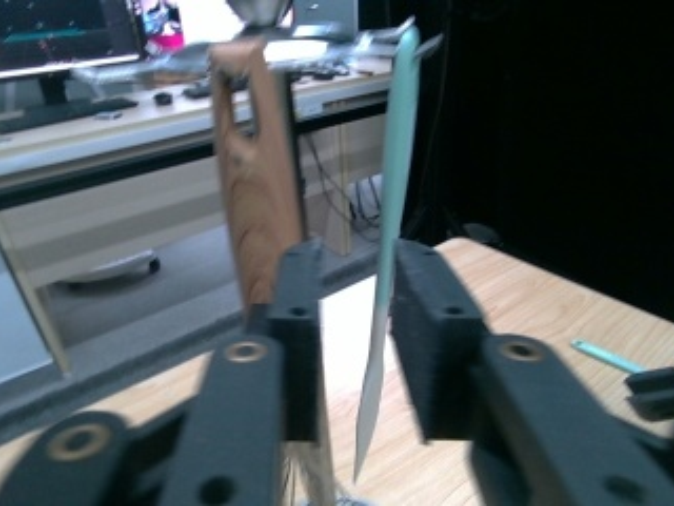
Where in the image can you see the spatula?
(397,159)

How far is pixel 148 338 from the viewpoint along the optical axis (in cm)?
155.8

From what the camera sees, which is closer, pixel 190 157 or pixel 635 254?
pixel 190 157

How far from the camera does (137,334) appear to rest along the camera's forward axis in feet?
5.19

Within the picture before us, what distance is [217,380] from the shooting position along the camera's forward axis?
0.06 m

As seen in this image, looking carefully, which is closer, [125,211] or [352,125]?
[125,211]

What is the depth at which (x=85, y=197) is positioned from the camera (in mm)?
1296

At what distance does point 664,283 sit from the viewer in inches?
54.48

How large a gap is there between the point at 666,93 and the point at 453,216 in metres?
0.75

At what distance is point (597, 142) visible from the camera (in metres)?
1.41

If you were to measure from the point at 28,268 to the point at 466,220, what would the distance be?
1574 mm

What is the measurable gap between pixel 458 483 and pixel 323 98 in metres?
1.42

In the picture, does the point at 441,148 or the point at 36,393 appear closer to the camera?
the point at 36,393

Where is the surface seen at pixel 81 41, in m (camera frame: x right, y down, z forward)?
(-0.847, -0.701, 1.454)

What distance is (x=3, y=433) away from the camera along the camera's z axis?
122.2 centimetres

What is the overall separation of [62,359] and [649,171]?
72.09 inches

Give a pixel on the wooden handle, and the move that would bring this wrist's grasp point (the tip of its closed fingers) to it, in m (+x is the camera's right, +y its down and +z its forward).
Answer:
(258, 180), offset (-0.027, -0.030, 0.025)

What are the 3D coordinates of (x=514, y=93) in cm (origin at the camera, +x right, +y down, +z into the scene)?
(60.9, -54.7, 160.3)

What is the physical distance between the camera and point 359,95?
5.572 ft
